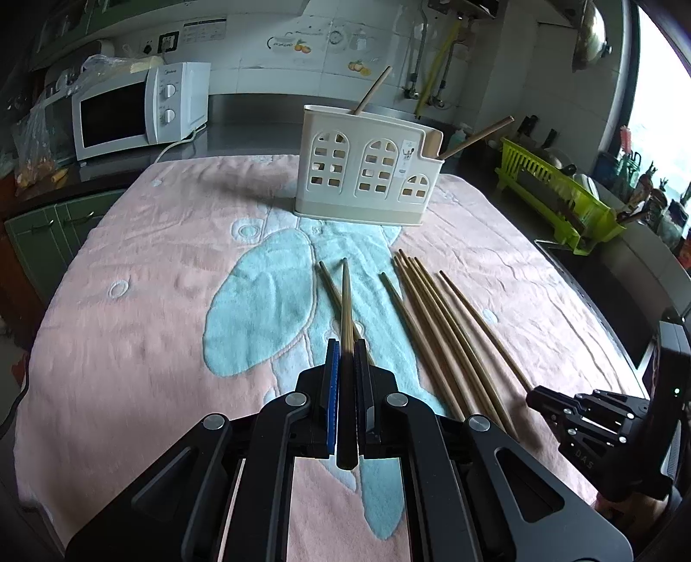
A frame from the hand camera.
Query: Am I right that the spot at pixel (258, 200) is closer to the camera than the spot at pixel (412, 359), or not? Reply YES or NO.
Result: NO
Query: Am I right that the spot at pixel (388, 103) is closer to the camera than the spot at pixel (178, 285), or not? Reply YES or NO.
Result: NO
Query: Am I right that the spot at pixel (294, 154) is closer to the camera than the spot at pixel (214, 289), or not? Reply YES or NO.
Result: NO
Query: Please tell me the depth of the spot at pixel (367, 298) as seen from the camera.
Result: 260 mm
